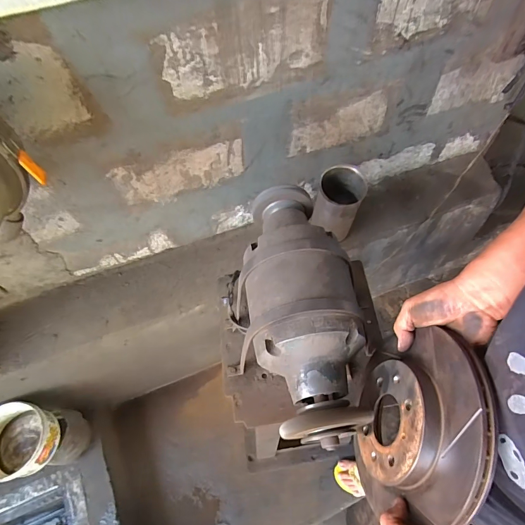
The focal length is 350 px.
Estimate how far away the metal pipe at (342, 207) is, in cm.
96.9
